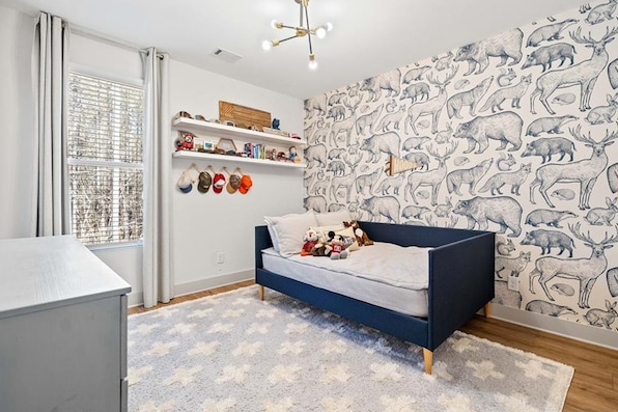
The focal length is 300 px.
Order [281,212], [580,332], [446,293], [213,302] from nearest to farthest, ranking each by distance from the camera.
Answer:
[446,293], [580,332], [213,302], [281,212]

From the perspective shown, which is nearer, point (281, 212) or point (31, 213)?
point (31, 213)

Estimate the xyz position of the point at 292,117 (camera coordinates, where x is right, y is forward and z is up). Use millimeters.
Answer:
(-223, 4222, 1230)

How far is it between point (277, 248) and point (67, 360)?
2180mm

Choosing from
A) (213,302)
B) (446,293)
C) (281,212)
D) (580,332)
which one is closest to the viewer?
(446,293)

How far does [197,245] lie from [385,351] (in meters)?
2.23

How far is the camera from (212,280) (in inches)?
133

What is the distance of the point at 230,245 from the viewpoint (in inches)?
141

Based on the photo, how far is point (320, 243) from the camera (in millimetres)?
2737

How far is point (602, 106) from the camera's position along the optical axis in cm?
209

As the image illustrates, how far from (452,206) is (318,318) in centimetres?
160

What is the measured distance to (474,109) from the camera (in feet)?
8.74

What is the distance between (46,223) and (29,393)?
2140 millimetres

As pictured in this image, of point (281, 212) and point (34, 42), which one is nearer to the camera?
point (34, 42)

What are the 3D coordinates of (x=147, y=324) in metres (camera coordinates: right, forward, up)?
(-1.29, 2.42, -0.95)

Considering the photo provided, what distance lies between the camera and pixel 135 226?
2948 millimetres

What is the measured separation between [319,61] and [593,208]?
2590mm

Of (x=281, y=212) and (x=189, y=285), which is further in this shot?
(x=281, y=212)

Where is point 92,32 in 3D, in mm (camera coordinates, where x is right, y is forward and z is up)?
(-1827, 2589, 1463)

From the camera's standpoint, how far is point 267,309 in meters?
2.71

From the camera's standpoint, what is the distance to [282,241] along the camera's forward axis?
2.82m

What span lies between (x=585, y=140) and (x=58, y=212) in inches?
156

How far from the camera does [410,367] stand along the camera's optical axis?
5.90 ft
